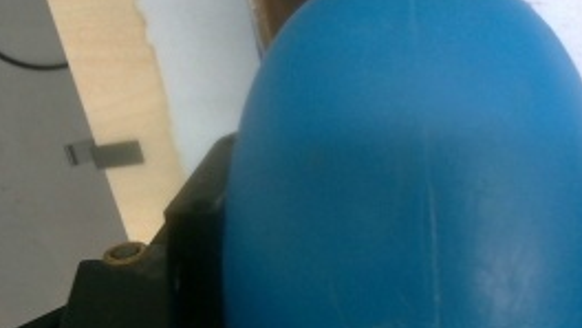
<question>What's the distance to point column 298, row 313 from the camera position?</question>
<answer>6.4 centimeters.</answer>
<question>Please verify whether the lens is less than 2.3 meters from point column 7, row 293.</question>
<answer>Yes.</answer>
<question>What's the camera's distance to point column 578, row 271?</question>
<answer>6.1 centimeters.</answer>
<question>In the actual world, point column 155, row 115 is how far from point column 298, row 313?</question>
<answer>37.4 centimeters.</answer>
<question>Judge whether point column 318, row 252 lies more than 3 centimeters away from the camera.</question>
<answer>Yes.</answer>
